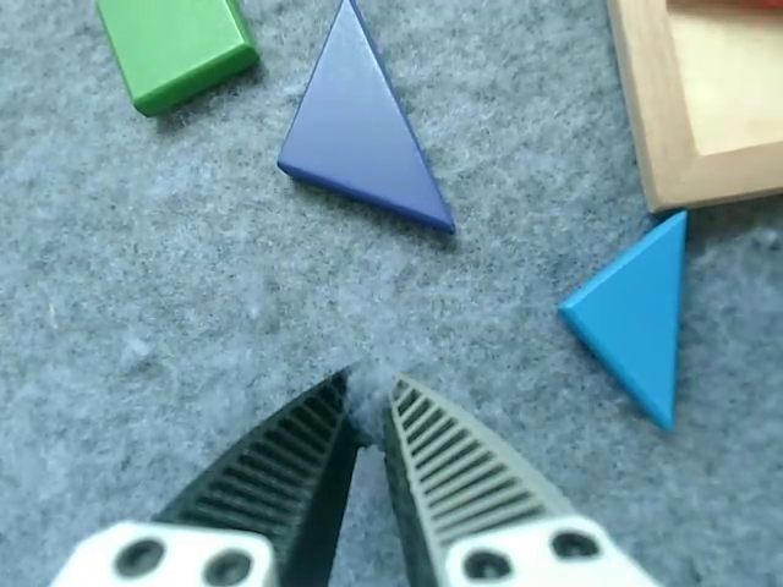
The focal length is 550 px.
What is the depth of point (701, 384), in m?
0.122
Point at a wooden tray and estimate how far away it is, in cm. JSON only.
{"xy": [660, 110], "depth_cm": 12.1}
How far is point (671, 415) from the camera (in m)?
0.116
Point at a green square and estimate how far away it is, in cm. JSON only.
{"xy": [178, 50], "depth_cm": 14.2}
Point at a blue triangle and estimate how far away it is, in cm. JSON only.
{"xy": [636, 312], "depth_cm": 11.7}
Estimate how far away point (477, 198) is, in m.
0.134
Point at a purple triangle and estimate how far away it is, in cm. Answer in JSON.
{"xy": [361, 136], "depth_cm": 13.1}
